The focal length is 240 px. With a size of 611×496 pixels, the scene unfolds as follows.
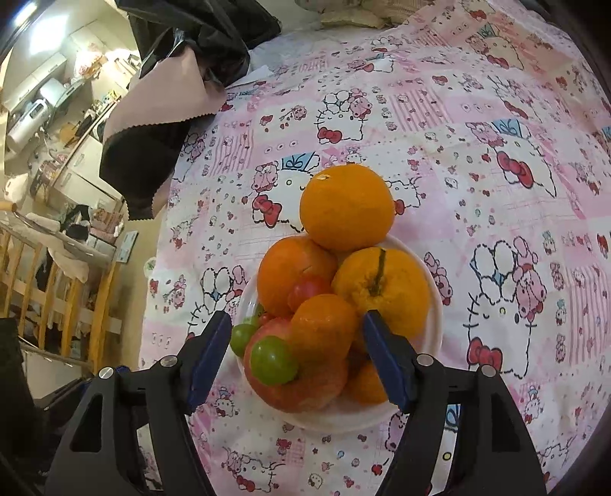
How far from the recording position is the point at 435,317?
16.4 centimetres

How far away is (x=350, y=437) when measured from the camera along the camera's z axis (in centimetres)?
16.4

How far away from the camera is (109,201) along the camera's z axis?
1805 millimetres

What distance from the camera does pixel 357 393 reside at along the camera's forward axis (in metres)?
0.151

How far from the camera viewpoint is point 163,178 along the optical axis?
1.374ft

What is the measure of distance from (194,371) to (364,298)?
0.097 metres

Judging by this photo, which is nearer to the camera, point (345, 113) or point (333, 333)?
point (333, 333)

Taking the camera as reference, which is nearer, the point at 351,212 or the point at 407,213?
the point at 351,212

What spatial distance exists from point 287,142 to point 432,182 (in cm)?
23.2

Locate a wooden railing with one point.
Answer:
[57,289]

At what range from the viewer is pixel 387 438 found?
0.151m

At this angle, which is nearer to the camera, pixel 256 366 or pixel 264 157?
pixel 256 366

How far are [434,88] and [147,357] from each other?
0.632m

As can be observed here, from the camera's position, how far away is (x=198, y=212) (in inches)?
14.36

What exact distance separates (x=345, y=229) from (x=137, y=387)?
0.163m

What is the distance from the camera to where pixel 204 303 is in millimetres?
289

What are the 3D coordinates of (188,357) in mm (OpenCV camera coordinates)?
(-41, 40, 77)

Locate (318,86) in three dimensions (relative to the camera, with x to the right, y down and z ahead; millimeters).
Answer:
(46, -336, 383)
